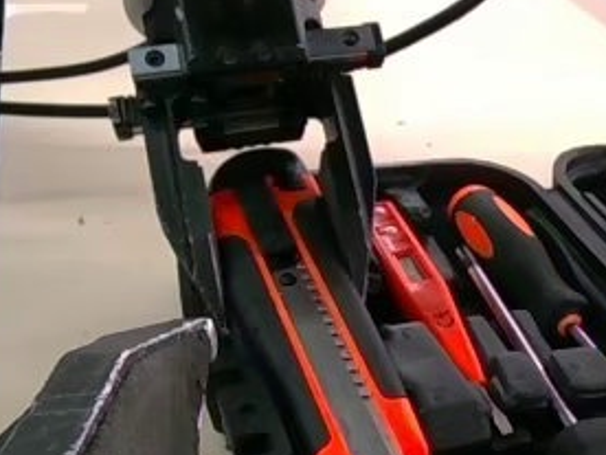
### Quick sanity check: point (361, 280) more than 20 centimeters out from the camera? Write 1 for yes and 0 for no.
1

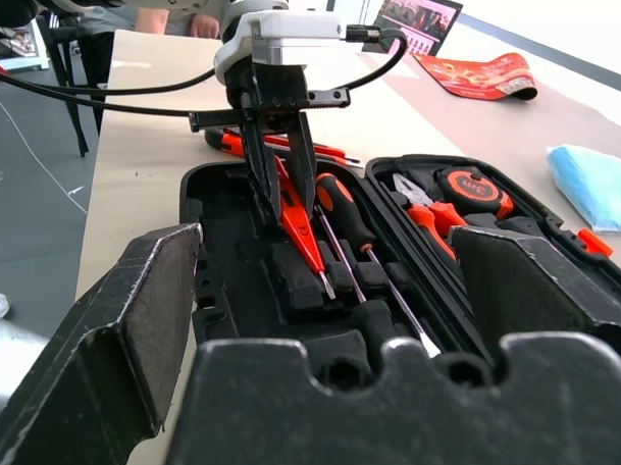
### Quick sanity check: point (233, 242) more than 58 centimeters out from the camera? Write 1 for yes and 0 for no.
0

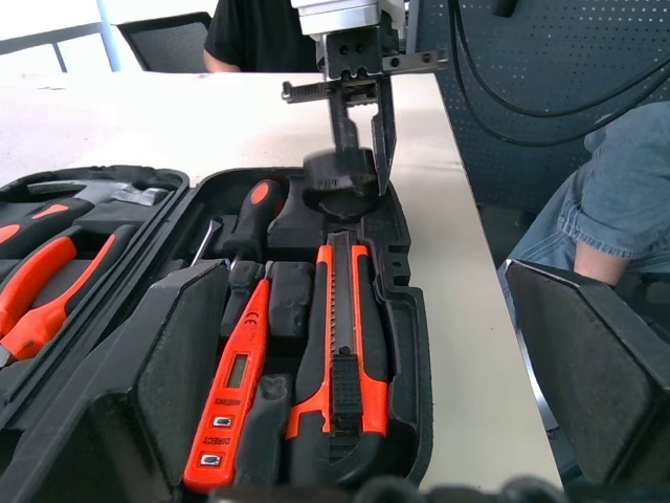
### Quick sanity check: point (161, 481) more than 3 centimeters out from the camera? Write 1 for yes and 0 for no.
1

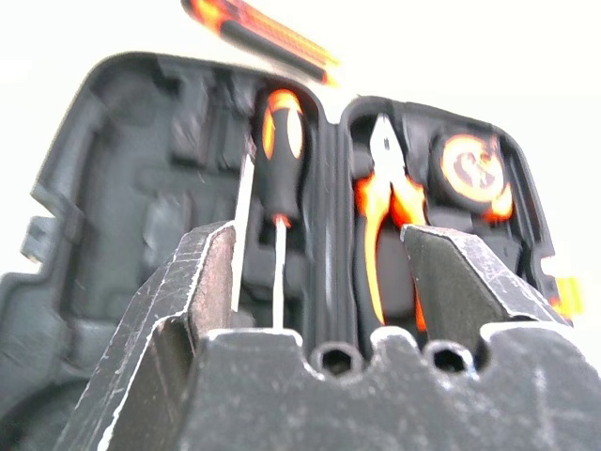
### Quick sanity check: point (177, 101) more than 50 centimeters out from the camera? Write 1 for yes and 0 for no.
0

